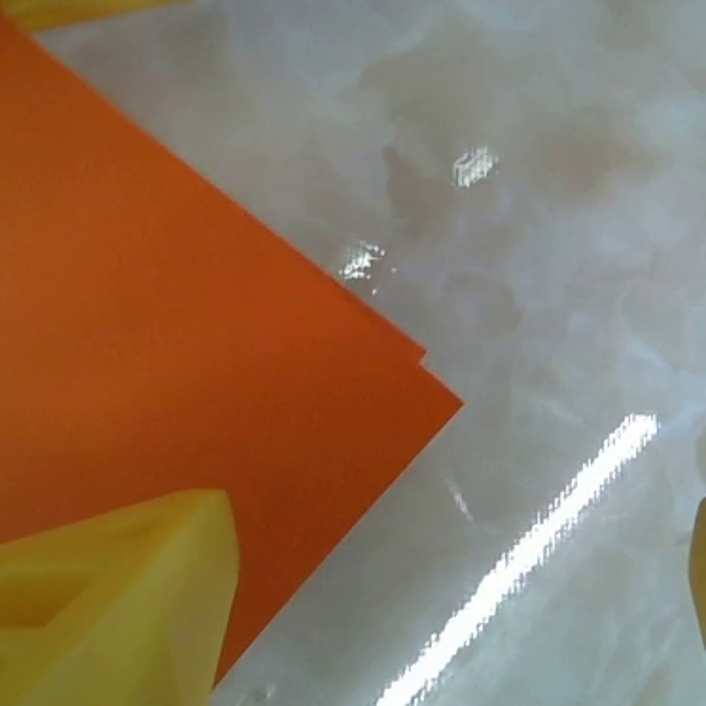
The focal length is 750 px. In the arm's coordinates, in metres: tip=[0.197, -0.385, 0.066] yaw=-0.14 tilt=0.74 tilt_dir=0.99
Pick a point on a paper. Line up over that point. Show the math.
Paper: at (93, 290)
Where the gripper would land: (367, 488)
Offset right in the picture ~ -0.050 m
Offset up in the picture ~ 0.035 m
Picture right, in the arm's axes = (cos(yaw), sin(yaw)) = (cos(-0.14), sin(-0.14)) = (0.990, -0.140)
Picture up, in the arm's axes = (-sin(yaw), cos(yaw)) = (0.140, 0.990)
Move = offset right * picture right + offset up * picture up = -0.050 * (0.990, -0.140) + 0.035 * (0.140, 0.990) = (-0.045, 0.042) m
New position = tip + move = (0.197, -0.385) + (-0.045, 0.042) = (0.152, -0.343) m
Length of the move = sqrt((-0.045)**2 + 0.042**2) = 0.062 m
Lined up to begin with (within 0.02 m)? 0.062 >= 0.02, so no
